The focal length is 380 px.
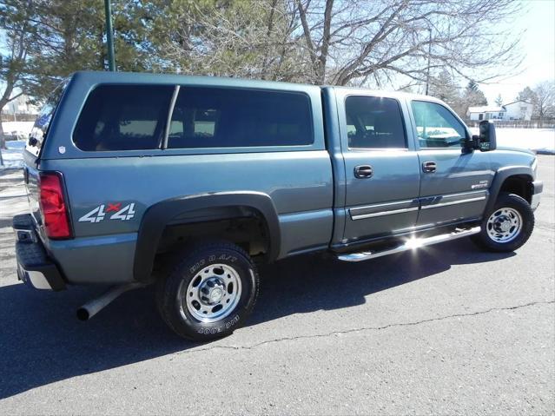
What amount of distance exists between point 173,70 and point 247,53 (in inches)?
91.0

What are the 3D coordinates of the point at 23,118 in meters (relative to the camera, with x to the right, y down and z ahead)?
(-41.13, -14.46, 60.95)

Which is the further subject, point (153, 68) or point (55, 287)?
point (153, 68)

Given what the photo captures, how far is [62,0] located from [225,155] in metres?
10.8

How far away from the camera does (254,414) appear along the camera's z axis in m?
2.20

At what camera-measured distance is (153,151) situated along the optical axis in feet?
8.44

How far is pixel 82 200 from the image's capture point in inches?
92.6

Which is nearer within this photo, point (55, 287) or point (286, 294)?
point (55, 287)

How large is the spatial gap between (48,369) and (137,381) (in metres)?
0.66

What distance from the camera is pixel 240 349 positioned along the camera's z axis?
2853 mm

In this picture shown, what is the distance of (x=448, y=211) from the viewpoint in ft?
13.7

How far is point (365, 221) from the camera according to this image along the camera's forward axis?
3.55 m

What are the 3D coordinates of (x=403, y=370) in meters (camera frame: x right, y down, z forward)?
(0.87, 1.12, 2.60)

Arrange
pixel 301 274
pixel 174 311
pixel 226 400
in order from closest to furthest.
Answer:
pixel 226 400, pixel 174 311, pixel 301 274

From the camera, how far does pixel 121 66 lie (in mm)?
10987

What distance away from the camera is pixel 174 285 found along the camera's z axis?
2.72 meters

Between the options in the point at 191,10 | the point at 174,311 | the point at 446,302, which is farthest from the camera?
the point at 191,10

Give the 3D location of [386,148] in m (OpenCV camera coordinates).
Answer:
(1.07, -0.58, 3.69)

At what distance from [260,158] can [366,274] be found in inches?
81.0

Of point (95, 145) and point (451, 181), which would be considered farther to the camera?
point (451, 181)

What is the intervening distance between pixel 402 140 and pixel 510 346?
2.04 meters

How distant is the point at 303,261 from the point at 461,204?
1931 mm

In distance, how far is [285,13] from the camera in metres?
10.7
